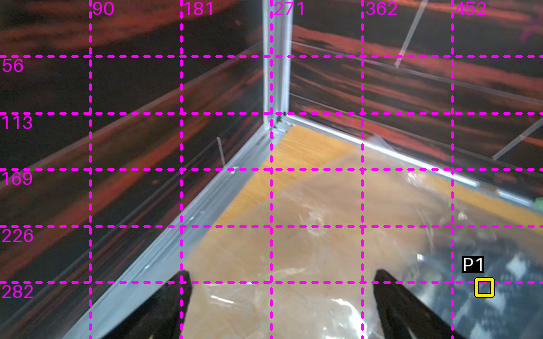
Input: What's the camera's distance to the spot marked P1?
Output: ~25.2 centimeters.
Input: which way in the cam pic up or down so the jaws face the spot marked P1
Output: Down.
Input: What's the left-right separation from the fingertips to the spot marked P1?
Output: 27.7 centimeters right.
